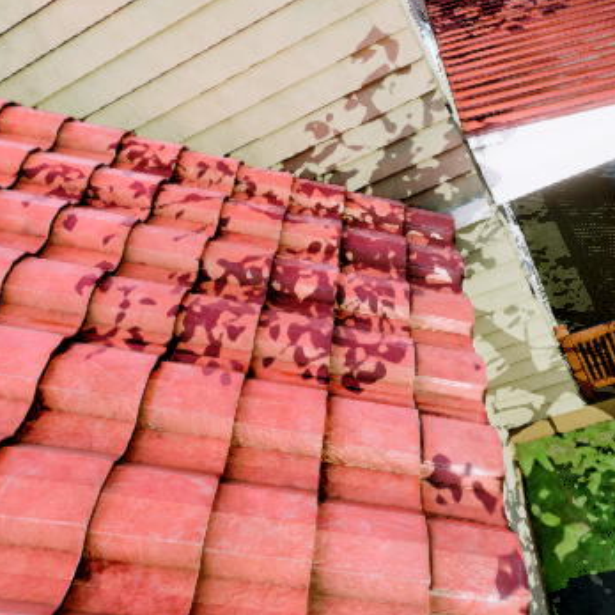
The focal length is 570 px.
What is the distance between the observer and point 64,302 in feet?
9.91

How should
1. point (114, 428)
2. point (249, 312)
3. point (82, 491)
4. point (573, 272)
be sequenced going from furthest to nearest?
1. point (573, 272)
2. point (249, 312)
3. point (114, 428)
4. point (82, 491)

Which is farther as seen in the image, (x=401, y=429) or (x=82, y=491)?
(x=401, y=429)

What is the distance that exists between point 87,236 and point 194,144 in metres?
1.39

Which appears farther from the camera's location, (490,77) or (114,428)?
(490,77)

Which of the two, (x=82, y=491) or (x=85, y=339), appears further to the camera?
(x=85, y=339)

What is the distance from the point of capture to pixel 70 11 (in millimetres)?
3802

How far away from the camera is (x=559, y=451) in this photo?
6309 millimetres

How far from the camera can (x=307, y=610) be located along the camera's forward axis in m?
2.33

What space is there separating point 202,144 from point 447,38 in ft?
11.0

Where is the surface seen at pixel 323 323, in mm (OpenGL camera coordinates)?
(103, -68, -3253)

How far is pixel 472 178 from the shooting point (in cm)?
434

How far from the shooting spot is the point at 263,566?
7.68 ft

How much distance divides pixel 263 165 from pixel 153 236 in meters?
1.33

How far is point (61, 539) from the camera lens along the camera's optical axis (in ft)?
7.47

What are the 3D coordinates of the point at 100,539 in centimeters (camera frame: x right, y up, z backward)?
(-74, -81, -231)

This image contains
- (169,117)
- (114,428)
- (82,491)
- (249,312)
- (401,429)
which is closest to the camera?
(82,491)

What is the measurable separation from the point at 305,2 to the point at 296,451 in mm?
2818

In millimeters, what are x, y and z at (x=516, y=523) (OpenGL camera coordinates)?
(1897, -1890, -5282)

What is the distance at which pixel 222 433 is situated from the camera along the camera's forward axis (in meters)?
2.71

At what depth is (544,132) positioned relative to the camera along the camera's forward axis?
4.05 meters

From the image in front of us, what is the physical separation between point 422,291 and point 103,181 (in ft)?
7.25

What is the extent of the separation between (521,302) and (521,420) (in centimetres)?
174
